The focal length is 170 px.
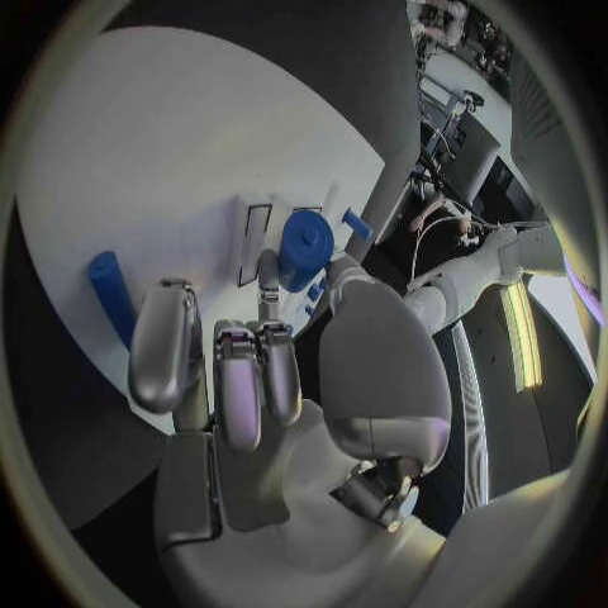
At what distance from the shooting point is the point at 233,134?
2.64 inches

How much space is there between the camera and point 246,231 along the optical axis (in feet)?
0.329

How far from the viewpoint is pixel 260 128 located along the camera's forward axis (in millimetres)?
75

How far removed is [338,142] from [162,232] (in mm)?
151

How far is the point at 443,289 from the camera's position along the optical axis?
11.69 inches

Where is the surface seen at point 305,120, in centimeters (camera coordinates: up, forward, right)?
(9.9, 9.2, 0.4)

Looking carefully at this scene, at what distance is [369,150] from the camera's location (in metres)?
0.177

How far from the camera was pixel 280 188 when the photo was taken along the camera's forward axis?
0.115 meters

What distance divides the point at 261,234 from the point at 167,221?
0.061 meters

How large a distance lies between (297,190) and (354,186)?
0.118 metres

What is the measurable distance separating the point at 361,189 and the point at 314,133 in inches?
6.16

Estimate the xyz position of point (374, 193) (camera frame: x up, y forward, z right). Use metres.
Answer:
(0.174, 0.295, 0.148)

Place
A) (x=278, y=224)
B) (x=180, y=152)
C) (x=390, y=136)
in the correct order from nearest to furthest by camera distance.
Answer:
(x=180, y=152) < (x=278, y=224) < (x=390, y=136)

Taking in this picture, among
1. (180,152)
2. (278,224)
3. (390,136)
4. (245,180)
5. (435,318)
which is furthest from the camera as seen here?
(435,318)

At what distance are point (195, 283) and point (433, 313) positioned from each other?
0.383 meters

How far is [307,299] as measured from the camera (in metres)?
0.330

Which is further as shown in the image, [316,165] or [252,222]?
[316,165]

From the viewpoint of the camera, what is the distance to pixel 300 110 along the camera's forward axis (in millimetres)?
84

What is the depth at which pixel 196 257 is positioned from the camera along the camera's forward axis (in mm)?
94

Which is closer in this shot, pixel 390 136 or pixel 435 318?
pixel 390 136

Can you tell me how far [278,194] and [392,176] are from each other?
1.178 ft

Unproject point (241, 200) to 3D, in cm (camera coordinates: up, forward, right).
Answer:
(5.0, 9.5, -3.6)
